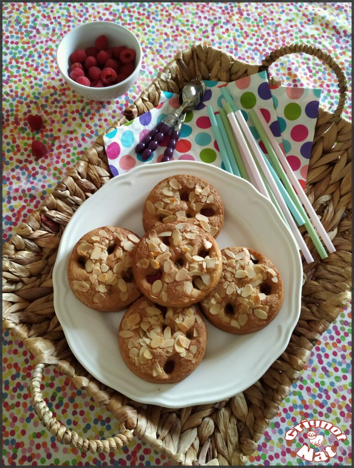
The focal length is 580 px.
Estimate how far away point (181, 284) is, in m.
0.585
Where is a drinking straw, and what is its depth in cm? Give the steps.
Position in the image: (271, 183)
Opposite edges: (235, 113), (311, 262)
Apparent size = sqrt((311 - 235)^2 + (262 - 113)^2) = 167 px
Actual size ≈ 19.6 cm
Depth = focal length * actual size / apparent size = 580 * 19.6 / 167 = 68.1 cm
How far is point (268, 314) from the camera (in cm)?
60.2
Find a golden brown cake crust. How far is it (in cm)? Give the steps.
Position in the image: (177, 264)
Opposite edges: (134, 272), (220, 257)
Apparent size = sqrt((220 - 134)^2 + (272 - 257)^2) = 87 px
Actual size ≈ 9.1 cm
Depth = focal length * actual size / apparent size = 580 * 9.1 / 87 = 60.7 cm
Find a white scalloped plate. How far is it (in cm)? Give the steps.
Position in the image: (221, 346)
Opposite edges: (97, 378), (264, 198)
Apparent size = sqrt((264 - 97)^2 + (378 - 198)^2) = 246 px
Actual size ≈ 26.2 cm
Depth = focal length * actual size / apparent size = 580 * 26.2 / 246 = 61.8 cm
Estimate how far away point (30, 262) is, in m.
0.646
